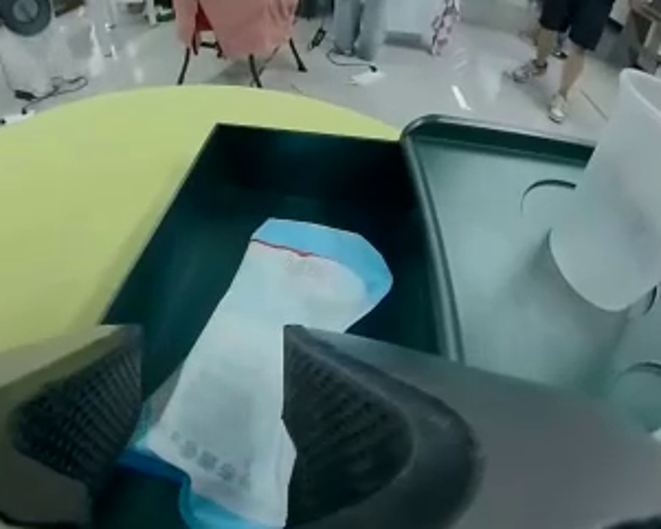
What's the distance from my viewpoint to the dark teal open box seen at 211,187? 0.198 meters.
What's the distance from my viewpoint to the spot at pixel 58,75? 1.519 meters.
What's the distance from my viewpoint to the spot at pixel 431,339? 0.137 meters.
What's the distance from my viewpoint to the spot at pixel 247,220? 0.212 meters.
